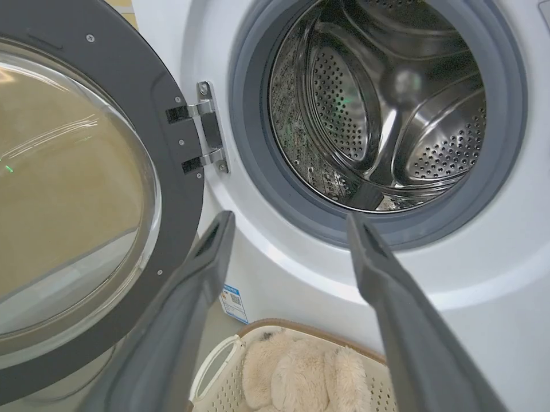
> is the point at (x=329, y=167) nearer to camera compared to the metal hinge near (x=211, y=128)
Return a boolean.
False
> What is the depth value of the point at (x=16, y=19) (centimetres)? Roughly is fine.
~24 cm.
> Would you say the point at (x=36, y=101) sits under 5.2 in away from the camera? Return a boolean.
False
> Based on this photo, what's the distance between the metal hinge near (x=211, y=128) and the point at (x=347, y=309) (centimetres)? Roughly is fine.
~34 cm.
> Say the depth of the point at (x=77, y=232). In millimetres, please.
~322 mm.
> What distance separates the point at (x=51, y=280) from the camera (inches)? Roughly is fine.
~12 in.
